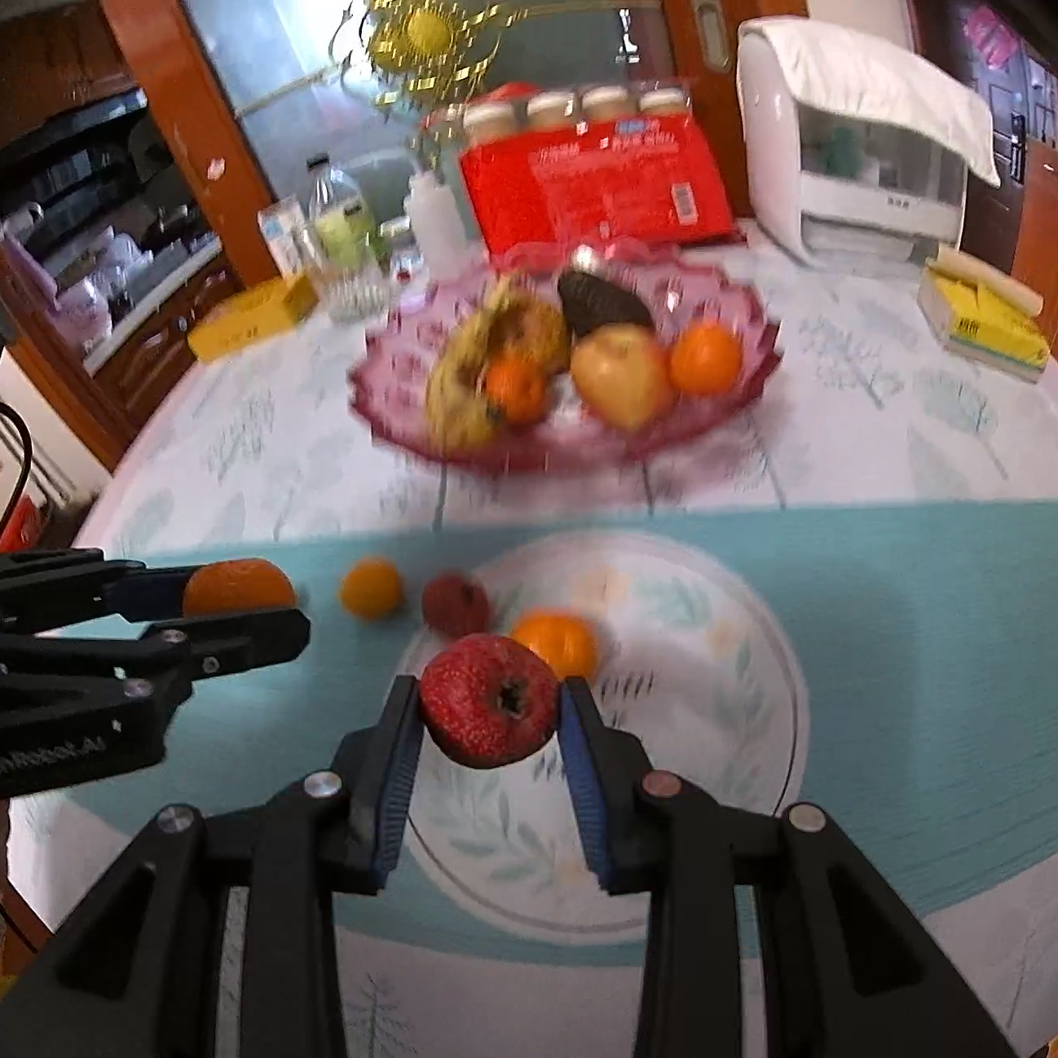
If a printed copy of the photo were rotated by 180 degrees once, where would the white plate at [702, 676] be, left or right?
=> left
Is it false that the white plate at [702, 676] sits left of the photo's centre?
=> yes
If both were the same real size, which would look smaller in the photo: the red fruit at [489, 698] or the dark avocado at [593, 301]?
=> the dark avocado
A shout from the camera bounces off each object. Which of the dark avocado at [593, 301] or the red fruit at [489, 698] sends its echo back slower?
=> the dark avocado
